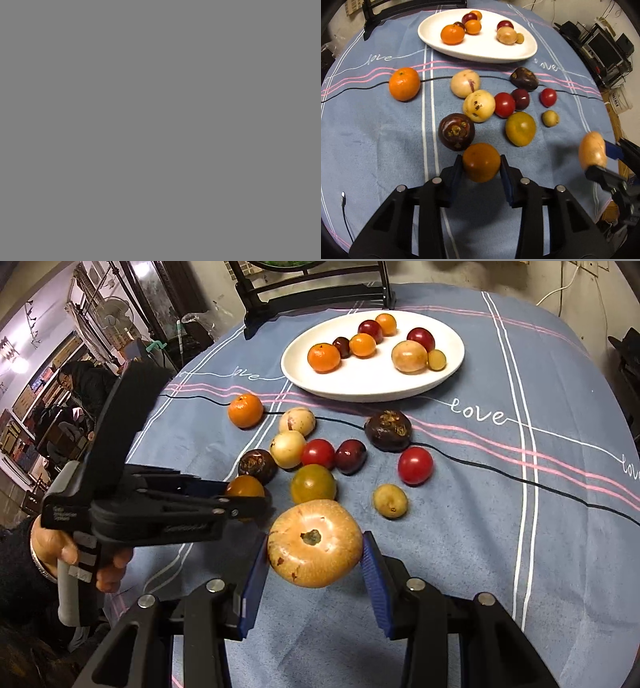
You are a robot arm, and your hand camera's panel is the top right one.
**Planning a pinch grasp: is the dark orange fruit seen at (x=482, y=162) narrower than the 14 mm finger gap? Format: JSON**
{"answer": false}

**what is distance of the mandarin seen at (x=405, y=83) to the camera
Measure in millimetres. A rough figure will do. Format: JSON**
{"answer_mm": 122}

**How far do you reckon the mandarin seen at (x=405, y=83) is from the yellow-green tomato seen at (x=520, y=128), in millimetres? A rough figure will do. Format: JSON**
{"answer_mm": 147}

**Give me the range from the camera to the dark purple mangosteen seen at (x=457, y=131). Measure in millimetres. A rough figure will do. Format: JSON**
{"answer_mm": 128}

